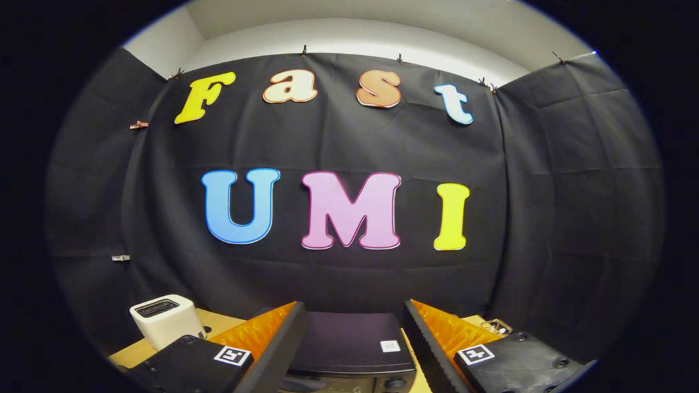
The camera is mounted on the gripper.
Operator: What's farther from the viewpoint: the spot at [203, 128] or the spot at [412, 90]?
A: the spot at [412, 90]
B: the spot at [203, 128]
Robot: A
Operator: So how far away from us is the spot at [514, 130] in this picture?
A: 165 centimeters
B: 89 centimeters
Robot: B
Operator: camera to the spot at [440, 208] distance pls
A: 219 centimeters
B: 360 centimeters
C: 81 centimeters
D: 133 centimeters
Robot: C
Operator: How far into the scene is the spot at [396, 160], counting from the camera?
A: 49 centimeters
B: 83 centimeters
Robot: B
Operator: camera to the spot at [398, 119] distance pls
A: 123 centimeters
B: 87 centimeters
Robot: B
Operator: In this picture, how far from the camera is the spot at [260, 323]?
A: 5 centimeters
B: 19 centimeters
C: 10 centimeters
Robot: C
